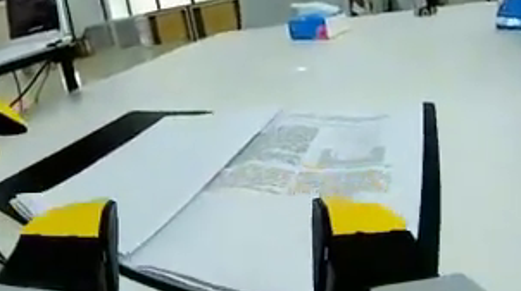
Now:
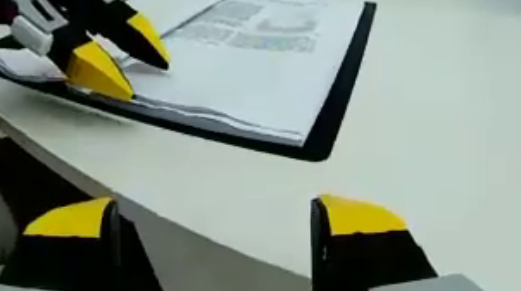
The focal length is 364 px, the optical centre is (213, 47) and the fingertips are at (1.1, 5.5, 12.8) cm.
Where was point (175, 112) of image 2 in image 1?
out of view
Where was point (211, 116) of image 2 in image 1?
out of view
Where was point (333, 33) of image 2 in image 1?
[404, 160]
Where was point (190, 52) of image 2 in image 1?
[248, 208]
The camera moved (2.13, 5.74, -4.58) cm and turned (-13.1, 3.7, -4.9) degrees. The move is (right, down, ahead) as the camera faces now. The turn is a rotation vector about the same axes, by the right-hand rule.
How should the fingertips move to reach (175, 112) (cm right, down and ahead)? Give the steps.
In image 1: out of view, so can't triangulate
Estimated depth ≈ 24.0 cm
Right of the camera = (x - centre x) * depth / focal length = (175 - 213) * 24.0 / 364 = -2.5 cm
Down from the camera = (y - centre y) * depth / focal length = (112 - 47) * 24.0 / 364 = 4.3 cm
Offset = (right, down, depth) - fingertips = (-2.5, 4.3, 24.0) - (1.1, 5.5, 12.8) = (-3.6, -1.2, 11.2) cm
Would the fingertips close on that exact spot? no
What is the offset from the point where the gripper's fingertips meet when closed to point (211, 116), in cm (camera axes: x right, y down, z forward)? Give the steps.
In image 1: out of view, so can't triangulate
Estimated depth ≈ 22.9 cm
Right of the camera = (x - centre x) * depth / focal length = (211 - 213) * 22.9 / 364 = -0.1 cm
Down from the camera = (y - centre y) * depth / focal length = (116 - 47) * 22.9 / 364 = 4.3 cm
Offset = (right, down, depth) - fingertips = (-0.1, 4.3, 22.9) - (1.1, 5.5, 12.8) = (-1.2, -1.2, 10.1) cm
Would the fingertips close on that exact spot? no
